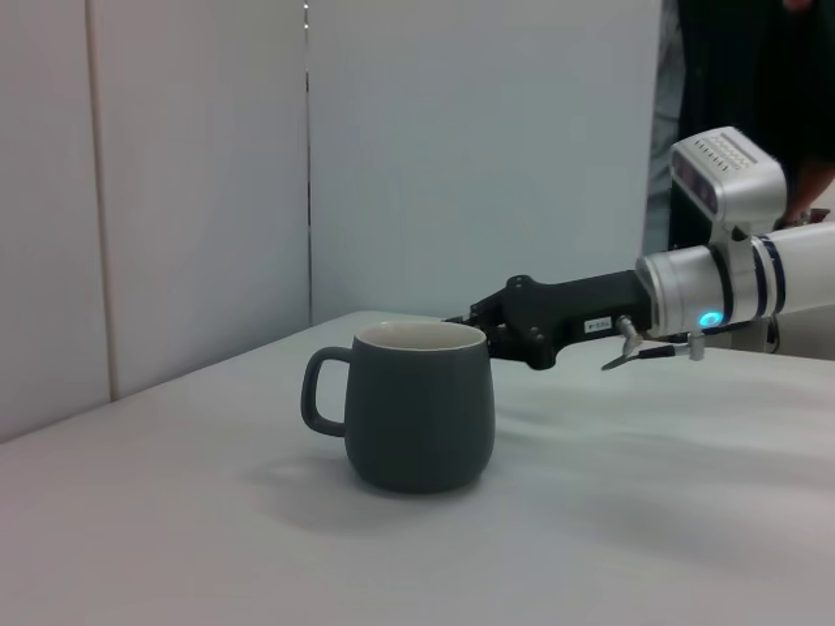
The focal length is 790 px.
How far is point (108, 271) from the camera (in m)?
0.60
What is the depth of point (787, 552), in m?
0.40
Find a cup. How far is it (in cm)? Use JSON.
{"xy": [419, 427], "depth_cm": 45.4}
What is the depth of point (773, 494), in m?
0.47
